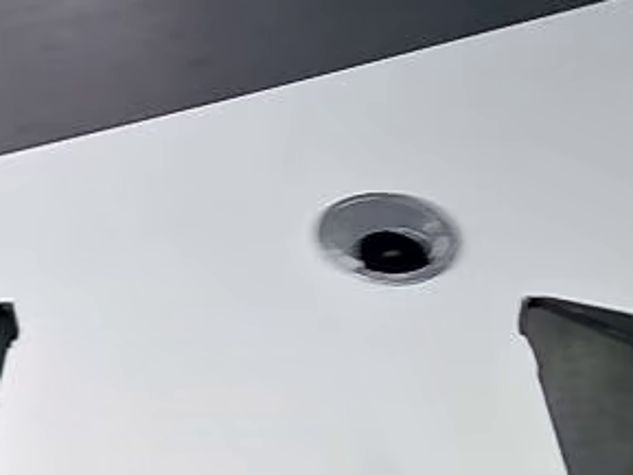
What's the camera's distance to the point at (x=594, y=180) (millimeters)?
364 mm.
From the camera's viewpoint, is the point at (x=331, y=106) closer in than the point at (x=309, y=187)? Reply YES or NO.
NO
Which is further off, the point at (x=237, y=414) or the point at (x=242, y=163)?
The farther one is the point at (x=242, y=163).
